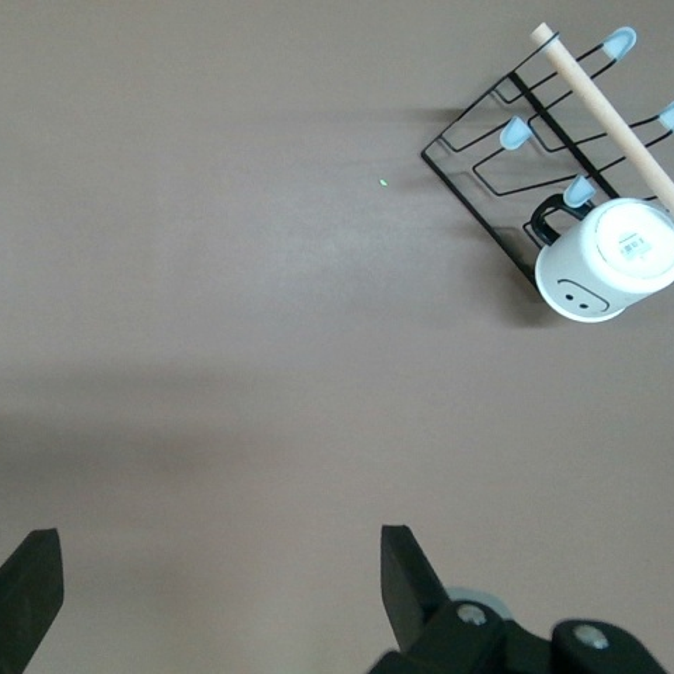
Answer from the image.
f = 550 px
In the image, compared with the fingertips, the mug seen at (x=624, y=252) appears higher.
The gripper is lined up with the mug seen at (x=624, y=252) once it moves 319 millimetres right and 99 millimetres up.
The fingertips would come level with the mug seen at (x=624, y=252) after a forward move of 295 millimetres.
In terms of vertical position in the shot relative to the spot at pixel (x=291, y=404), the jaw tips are further down.
